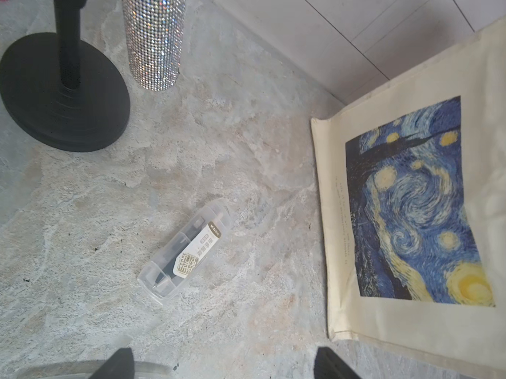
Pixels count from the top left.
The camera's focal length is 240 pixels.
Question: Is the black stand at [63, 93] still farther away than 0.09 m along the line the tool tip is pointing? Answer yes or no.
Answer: Yes.

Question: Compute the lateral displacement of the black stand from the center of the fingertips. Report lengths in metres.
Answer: Left: 0.157 m.

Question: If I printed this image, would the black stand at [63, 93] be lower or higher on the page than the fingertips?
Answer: Higher.

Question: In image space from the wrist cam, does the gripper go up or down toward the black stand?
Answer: Up.

